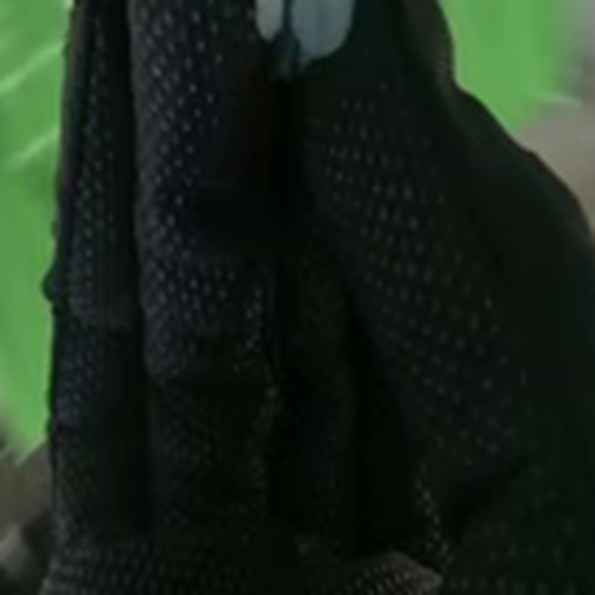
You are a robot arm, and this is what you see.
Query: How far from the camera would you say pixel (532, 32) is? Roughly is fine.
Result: ~1.6 m
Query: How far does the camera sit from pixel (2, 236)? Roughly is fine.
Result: ~1.2 m
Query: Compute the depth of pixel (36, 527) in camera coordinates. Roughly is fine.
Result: ~2.5 m
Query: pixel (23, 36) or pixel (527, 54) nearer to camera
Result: pixel (23, 36)
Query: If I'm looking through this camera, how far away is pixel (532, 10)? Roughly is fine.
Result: ~1.6 m
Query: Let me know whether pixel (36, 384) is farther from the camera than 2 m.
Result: nope
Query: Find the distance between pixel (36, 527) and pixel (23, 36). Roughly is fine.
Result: ~1.9 m
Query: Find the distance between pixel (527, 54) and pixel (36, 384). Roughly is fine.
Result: ~1.6 m
